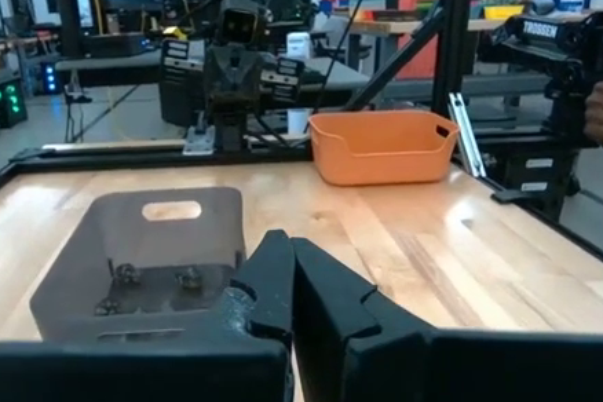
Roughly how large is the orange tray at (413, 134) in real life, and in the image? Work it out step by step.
Actual span: about 19.6 cm
Opposite edges: (312, 150), (453, 144)
Span in the image = sqrt((453 - 312)^2 + (150 - 144)^2) = 141 px
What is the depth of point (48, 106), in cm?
531.3
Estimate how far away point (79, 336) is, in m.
0.26
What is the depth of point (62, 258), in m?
0.33
